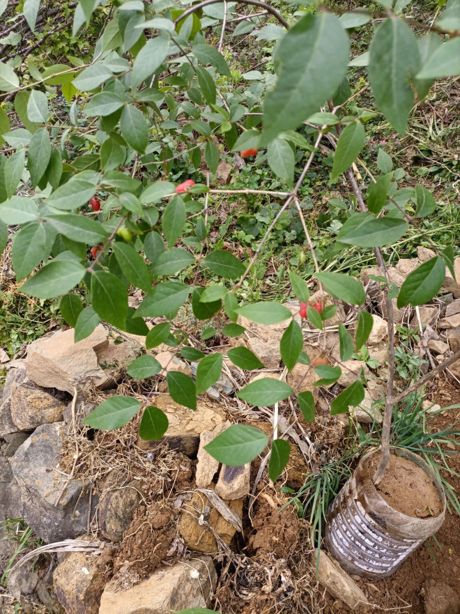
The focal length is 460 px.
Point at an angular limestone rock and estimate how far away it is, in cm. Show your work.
Location: (185, 423)
Opposite edges: (136, 443), (222, 409)
Apparent size = √((222 − 136)² + (443 − 409)²) = 92 px
Real size ≈ 16.2 cm
Distance = focal length × real size ÷ apparent size = 460 × 16.2 ÷ 92 = 81.0 cm
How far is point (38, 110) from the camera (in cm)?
43.7
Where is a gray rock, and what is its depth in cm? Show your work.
Location: (49, 487)
Opposite edges: (34, 430), (64, 538)
Apparent size = √((64 − 34)² + (538 − 430)²) = 112 px
Real size ≈ 19.0 cm
Distance = focal length × real size ÷ apparent size = 460 × 19.0 ÷ 112 = 78.0 cm
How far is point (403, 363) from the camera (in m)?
0.995
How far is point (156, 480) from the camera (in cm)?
75.9
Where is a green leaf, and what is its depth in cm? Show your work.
Location: (306, 72)
Opposite edges: (266, 144), (334, 15)
Apparent size = √((334 − 266)² + (144 − 15)²) = 146 px
Real size ≈ 8.1 cm
Distance = focal length × real size ÷ apparent size = 460 × 8.1 ÷ 146 = 25.5 cm
